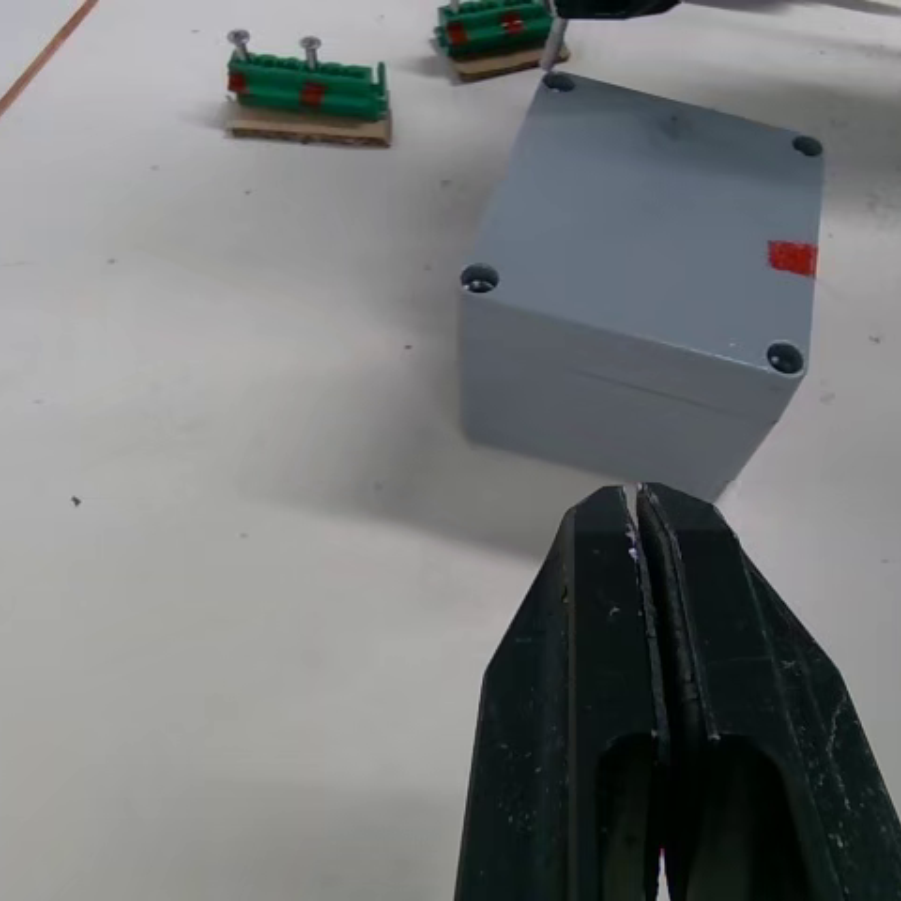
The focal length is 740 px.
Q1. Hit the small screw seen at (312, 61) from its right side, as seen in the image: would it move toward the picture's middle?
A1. No.

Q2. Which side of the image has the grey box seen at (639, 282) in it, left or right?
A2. Right.

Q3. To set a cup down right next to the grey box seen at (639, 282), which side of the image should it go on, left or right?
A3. Right.

